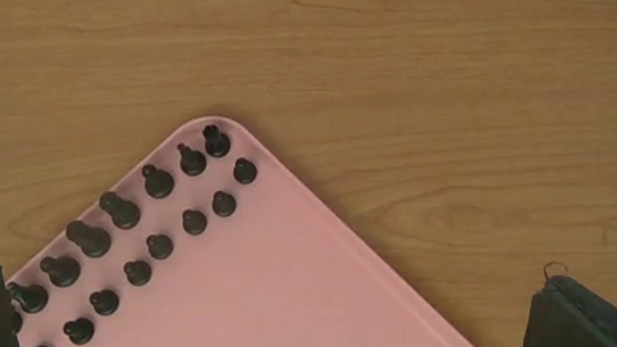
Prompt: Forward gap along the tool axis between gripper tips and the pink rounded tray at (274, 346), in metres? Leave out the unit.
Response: 0.193

